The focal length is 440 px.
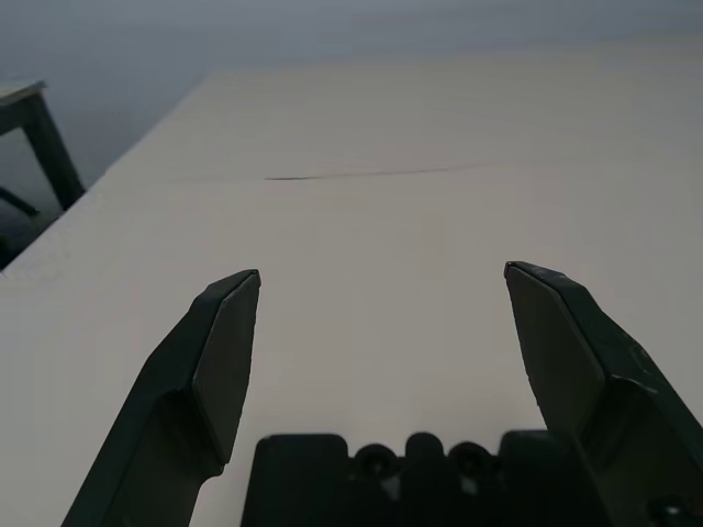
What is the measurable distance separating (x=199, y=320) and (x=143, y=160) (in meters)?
0.473

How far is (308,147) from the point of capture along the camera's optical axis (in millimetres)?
500

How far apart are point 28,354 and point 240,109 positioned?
48.7 cm

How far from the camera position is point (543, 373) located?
0.341 ft

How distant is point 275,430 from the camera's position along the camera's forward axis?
20.5cm

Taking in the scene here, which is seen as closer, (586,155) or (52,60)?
(586,155)

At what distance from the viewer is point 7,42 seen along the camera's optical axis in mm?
949

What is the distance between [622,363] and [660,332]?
0.670 feet

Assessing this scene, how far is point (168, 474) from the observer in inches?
3.02

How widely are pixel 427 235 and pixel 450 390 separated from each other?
147 millimetres

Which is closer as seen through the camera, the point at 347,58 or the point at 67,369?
the point at 67,369

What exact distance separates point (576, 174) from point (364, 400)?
0.323 m

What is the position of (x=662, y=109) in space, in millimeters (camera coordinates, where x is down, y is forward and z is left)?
(-198, 542, -392)

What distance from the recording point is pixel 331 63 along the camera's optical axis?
87.1 cm

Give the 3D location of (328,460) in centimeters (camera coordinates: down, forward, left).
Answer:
(2.8, 6.3, 0.3)

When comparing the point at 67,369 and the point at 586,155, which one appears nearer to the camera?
the point at 67,369

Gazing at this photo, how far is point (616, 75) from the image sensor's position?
67.5cm

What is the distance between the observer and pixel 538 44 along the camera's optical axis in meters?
0.822

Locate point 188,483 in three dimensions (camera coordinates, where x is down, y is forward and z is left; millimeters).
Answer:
(43, 84, 32)

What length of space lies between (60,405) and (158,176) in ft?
0.974

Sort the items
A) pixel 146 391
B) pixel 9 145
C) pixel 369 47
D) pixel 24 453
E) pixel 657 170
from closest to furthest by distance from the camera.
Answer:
pixel 146 391 → pixel 24 453 → pixel 657 170 → pixel 369 47 → pixel 9 145

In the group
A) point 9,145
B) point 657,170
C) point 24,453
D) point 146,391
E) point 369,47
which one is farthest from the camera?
point 9,145

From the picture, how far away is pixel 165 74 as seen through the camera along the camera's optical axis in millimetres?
941
